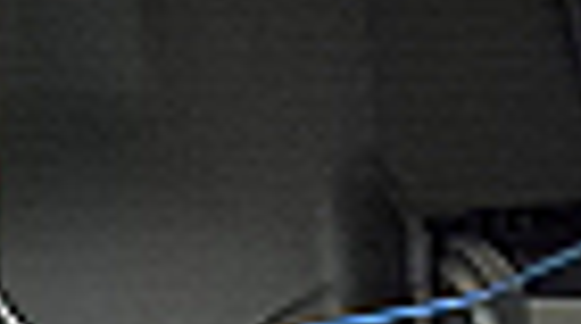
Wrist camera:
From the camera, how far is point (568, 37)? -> From the lens, point (568, 37) is about 544 mm away.
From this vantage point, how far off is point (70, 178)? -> Point (70, 178) lies at roughly 407 mm from the camera.
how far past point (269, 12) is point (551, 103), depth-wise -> Point (551, 103) is farther from the camera than point (269, 12) by 81 mm.
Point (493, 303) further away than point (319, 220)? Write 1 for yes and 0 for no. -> 0
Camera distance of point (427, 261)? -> The depth at point (427, 261) is 395 mm.
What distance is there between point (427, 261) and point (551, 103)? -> The Euclidean distance from point (427, 261) to point (551, 103) measures 195 mm.
